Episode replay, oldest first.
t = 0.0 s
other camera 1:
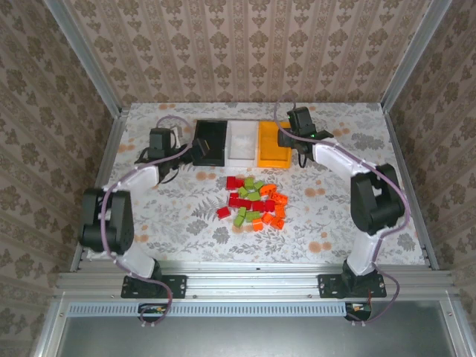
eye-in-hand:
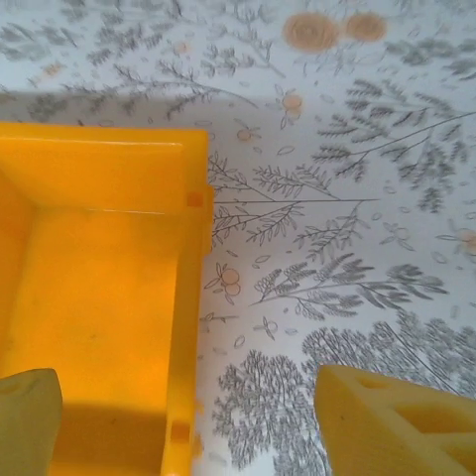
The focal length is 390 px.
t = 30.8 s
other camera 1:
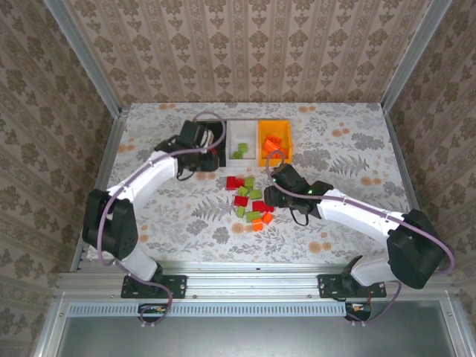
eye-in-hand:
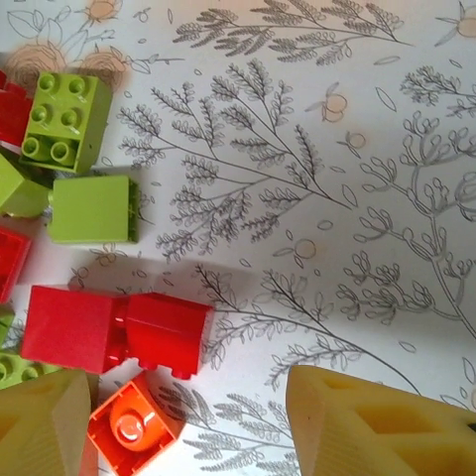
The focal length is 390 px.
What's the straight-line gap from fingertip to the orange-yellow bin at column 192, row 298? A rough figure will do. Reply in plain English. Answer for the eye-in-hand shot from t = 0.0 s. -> About 6cm from the orange-yellow bin at column 192, row 298.
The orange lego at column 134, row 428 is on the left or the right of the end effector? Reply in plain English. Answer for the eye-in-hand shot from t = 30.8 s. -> Left, that's it.
